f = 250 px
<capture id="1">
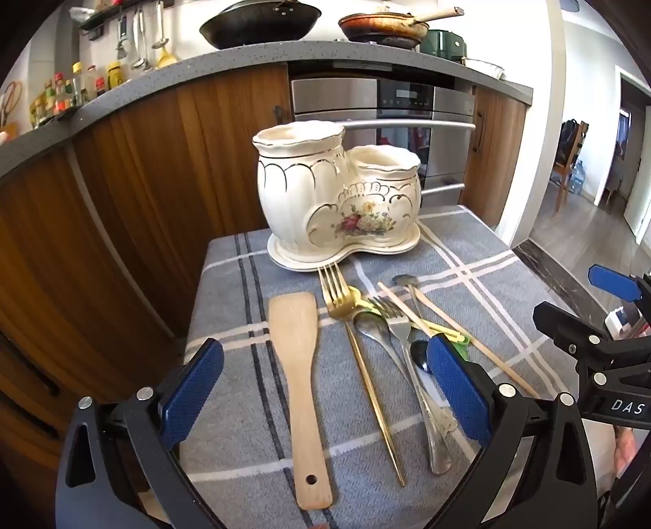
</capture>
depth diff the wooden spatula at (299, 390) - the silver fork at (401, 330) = -1.4 in
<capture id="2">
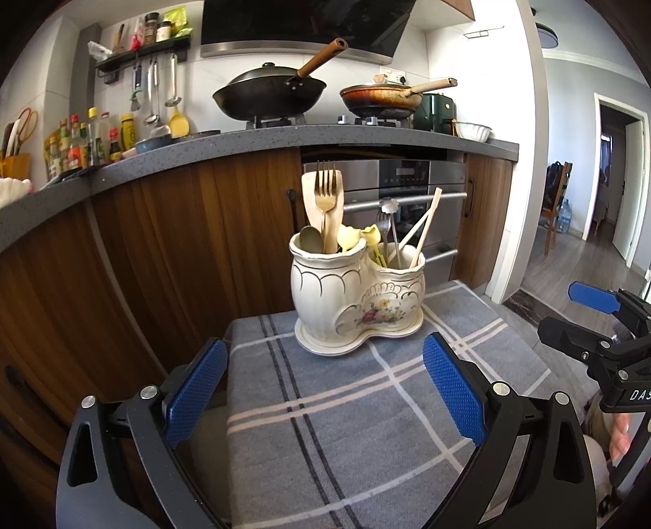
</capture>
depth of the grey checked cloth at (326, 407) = 9.9 in
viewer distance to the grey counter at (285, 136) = 17.2 in
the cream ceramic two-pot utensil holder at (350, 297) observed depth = 10.4 in
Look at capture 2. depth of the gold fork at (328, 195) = 11.4 in
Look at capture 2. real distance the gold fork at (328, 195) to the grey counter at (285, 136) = 9.4 in
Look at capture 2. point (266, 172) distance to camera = 18.9 in
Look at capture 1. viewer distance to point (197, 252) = 21.2 in
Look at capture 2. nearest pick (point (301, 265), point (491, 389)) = point (491, 389)
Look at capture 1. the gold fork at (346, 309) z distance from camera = 9.5 in
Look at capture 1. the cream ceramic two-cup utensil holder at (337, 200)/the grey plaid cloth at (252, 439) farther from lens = the cream ceramic two-cup utensil holder
